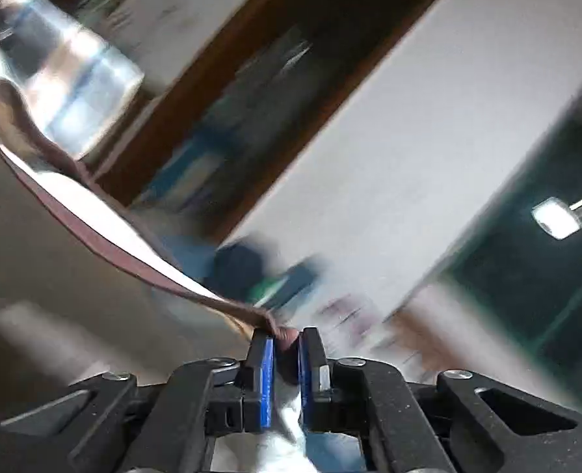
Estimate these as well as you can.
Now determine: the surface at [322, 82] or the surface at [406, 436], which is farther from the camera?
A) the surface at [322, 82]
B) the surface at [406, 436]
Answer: A)
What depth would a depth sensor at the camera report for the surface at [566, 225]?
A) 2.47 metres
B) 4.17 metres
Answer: A)
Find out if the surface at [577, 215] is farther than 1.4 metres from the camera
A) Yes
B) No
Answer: A)
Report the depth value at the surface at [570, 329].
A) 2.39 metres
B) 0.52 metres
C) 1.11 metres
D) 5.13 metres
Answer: A)
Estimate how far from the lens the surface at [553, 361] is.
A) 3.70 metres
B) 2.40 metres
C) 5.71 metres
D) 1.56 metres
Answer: B)
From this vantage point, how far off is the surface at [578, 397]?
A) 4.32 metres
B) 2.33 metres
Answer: B)
